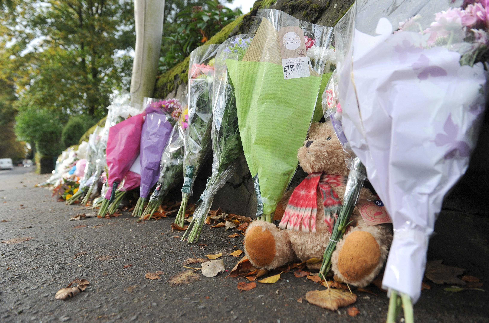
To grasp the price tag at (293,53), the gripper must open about 0.058 metres.
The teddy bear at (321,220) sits 0.682 metres from the camera.
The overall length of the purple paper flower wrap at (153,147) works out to 0.324 metres.
